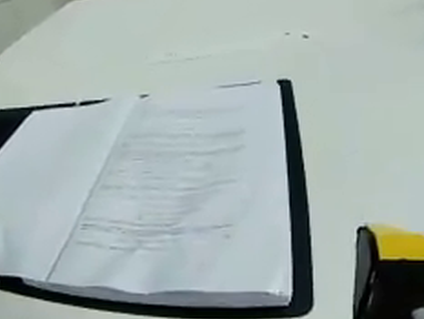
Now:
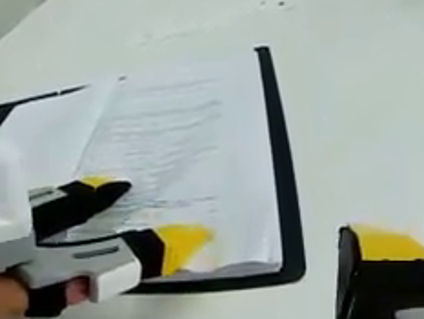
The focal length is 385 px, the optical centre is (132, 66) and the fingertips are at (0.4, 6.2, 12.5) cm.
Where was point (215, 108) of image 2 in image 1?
[235, 137]
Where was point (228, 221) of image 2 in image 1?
[241, 249]
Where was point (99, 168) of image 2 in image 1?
[116, 184]
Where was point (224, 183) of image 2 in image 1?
[240, 212]
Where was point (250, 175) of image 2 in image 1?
[265, 206]
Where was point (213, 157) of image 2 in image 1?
[231, 186]
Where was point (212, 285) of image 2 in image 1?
[221, 313]
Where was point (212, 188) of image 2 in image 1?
[227, 216]
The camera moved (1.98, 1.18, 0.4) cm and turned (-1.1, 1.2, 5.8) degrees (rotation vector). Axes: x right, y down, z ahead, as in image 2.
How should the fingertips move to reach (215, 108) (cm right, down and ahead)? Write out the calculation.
Match in image 1: (235, 137)
Lens distortion: too large to triangulate
Depth ≈ 37.6 cm
Right of the camera ≈ 8.3 cm
Down from the camera ≈ 4.2 cm
Offset = (right, down, depth) - fingertips = (8.3, 4.2, 37.6) - (0.4, 6.2, 12.5) = (7.9, -2.0, 25.1) cm
Between the fingers? no
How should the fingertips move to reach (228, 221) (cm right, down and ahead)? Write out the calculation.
Match in image 1: (241, 249)
Lens distortion: too large to triangulate
Depth ≈ 24.6 cm
Right of the camera ≈ 6.7 cm
Down from the camera ≈ 10.8 cm
Offset = (right, down, depth) - fingertips = (6.7, 10.8, 24.6) - (0.4, 6.2, 12.5) = (6.3, 4.6, 12.1) cm
Between the fingers? no
